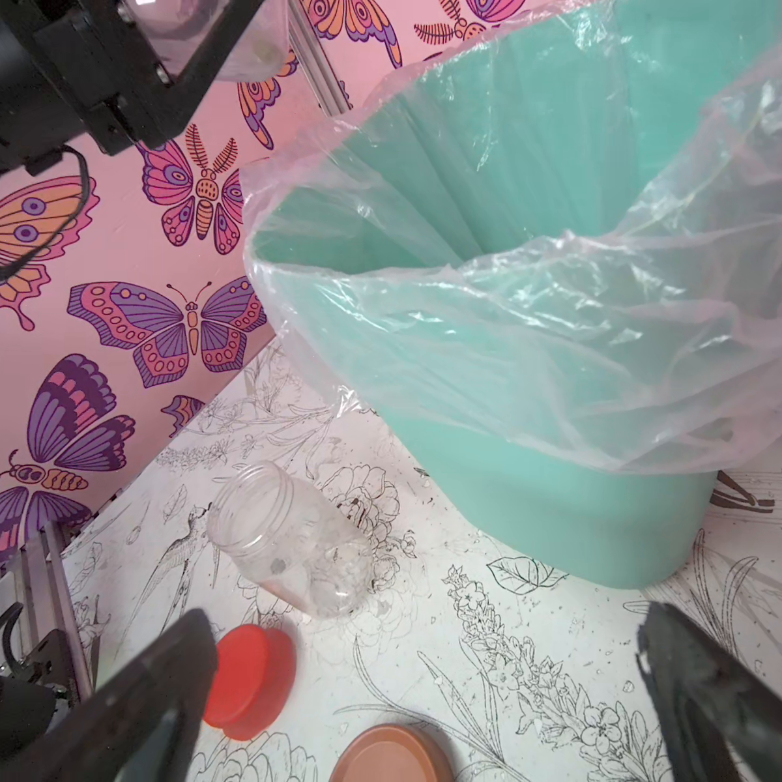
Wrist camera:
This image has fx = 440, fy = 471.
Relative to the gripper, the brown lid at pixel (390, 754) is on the left.
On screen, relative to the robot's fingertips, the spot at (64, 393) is higher.
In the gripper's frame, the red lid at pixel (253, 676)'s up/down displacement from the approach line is 24.2 centimetres down.
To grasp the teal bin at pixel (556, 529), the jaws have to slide right.
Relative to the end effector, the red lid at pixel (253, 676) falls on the left.
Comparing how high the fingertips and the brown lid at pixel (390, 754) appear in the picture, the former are higher.
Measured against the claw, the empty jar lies left.
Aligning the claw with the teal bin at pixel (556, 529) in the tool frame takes 7.3 centimetres right and 9.5 centimetres down.
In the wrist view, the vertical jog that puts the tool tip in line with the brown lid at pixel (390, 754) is 22.5 centimetres down.
